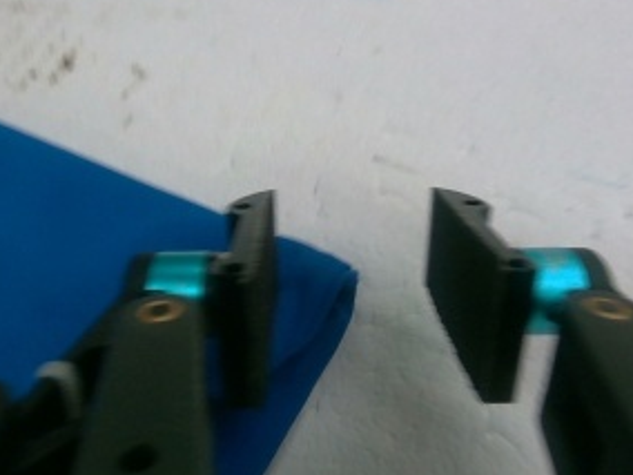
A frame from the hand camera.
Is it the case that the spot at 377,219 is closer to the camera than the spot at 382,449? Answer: nope
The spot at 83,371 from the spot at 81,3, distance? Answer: 18.3 centimetres
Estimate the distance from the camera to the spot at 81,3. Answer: 19.3 centimetres
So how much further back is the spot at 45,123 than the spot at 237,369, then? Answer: 8.5 centimetres
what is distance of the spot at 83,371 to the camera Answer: 6.5 centimetres
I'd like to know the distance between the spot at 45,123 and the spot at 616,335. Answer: 17.5 centimetres
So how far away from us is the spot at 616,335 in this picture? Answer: 6.3 centimetres
